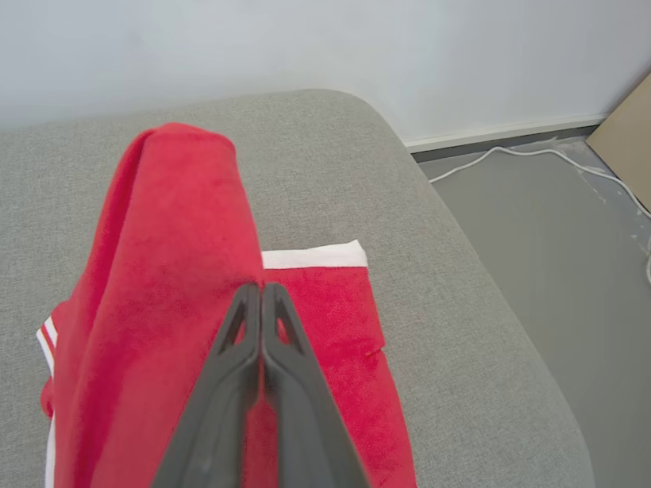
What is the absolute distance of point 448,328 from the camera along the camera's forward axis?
32.8 centimetres

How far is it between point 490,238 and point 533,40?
0.365m

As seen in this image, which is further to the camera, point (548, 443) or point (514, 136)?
point (514, 136)

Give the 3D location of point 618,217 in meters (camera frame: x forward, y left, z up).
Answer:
(0.920, -0.637, 0.057)

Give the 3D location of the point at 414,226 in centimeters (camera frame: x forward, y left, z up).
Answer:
(38.0, -8.2, 1.6)

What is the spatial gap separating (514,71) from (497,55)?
7.4 centimetres

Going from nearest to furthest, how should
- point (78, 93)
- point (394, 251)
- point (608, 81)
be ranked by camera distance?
1. point (394, 251)
2. point (78, 93)
3. point (608, 81)

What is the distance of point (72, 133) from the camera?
0.358 metres

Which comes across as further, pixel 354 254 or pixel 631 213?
pixel 631 213

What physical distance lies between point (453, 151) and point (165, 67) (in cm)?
65.7

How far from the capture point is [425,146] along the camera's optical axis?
874mm

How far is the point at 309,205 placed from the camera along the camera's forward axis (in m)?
0.360

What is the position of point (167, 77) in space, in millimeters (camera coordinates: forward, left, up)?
(520, 218, 233)

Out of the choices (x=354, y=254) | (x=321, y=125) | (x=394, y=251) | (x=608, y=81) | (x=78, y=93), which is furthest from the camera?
(x=608, y=81)

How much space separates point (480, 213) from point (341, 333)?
0.690 meters

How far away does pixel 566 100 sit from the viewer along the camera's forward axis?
93.4cm

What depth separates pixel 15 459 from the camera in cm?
20.4

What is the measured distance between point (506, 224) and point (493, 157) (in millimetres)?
194

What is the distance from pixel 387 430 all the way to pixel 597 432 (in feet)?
1.926

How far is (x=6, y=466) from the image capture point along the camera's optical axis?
0.201 meters

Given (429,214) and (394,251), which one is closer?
(394,251)

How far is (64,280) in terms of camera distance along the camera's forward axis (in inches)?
10.40

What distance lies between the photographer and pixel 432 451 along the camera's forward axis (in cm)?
27.1
